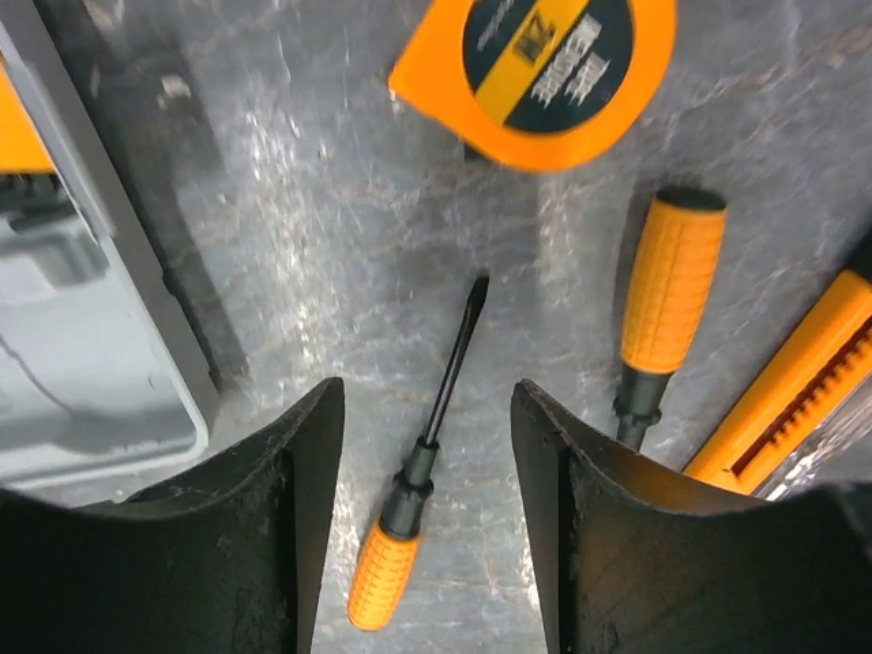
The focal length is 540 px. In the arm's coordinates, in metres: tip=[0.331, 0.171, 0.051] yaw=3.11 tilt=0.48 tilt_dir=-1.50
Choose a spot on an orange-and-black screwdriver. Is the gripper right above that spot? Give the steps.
Orange-and-black screwdriver: pixel (679, 248)
Where the gripper would land: (432, 335)
Offset right in the picture ≈ 0.069 m
Offset up in the picture ≈ 0.037 m
Picture right, in the arm's axes = (cos(yaw), sin(yaw)) = (cos(3.11), sin(3.11)) = (-1.000, 0.032)
Picture up, in the arm's axes = (-sin(yaw), cos(yaw)) = (-0.032, -1.000)
Move = offset right × picture right + offset up × picture up = 0.069 × (-1.000, 0.032) + 0.037 × (-0.032, -1.000) = (-0.070, -0.035) m
New position = tip + move = (0.331, 0.171) + (-0.070, -0.035) = (0.261, 0.136) m
Distance to move = √((-0.070)² + (-0.035)²) = 0.078 m
Lined up (within 0.02 m)? 0.078 ≥ 0.02, so no
